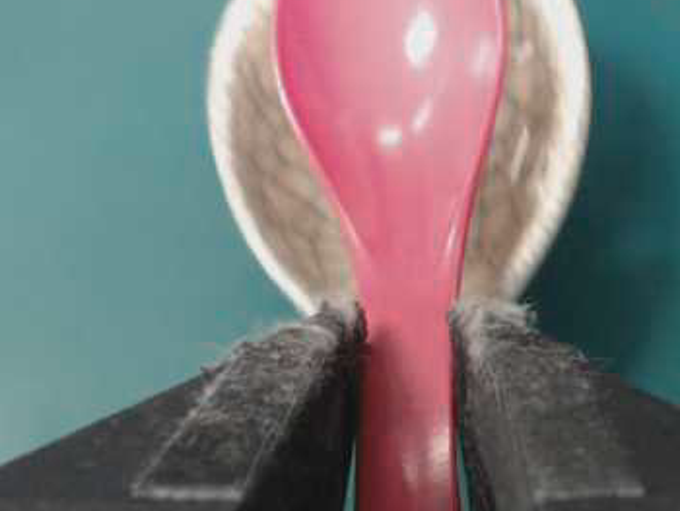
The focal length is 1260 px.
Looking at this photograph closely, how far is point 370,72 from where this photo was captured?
183 millimetres

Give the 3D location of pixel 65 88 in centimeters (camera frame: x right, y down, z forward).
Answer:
(-5.6, -3.4, 26.2)

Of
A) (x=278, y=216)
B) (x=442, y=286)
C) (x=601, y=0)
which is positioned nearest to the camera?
(x=442, y=286)

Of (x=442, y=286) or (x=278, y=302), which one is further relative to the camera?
(x=278, y=302)

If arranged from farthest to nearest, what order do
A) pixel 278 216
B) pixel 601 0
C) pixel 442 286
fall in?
pixel 601 0, pixel 278 216, pixel 442 286

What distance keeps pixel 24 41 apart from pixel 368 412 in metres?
0.145

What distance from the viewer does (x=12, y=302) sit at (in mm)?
237

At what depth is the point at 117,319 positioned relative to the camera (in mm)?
232

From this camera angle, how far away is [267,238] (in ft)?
0.682

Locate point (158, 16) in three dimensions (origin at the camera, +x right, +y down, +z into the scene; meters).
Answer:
(-0.038, -0.050, 0.269)

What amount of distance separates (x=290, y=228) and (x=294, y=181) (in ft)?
0.040

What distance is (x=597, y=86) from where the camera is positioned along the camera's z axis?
24.4 cm

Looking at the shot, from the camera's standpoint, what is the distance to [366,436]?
0.525 ft

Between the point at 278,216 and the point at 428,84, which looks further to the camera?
the point at 278,216

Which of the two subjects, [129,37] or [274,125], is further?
[129,37]

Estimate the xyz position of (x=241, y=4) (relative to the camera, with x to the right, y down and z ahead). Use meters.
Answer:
(-0.017, -0.044, 0.227)

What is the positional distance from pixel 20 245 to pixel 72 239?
0.033ft

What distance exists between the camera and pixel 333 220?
0.732 feet

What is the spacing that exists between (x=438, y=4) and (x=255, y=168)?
50 millimetres

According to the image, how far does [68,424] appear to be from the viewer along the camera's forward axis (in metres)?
0.222

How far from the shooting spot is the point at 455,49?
7.16 inches

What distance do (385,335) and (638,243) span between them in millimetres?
76
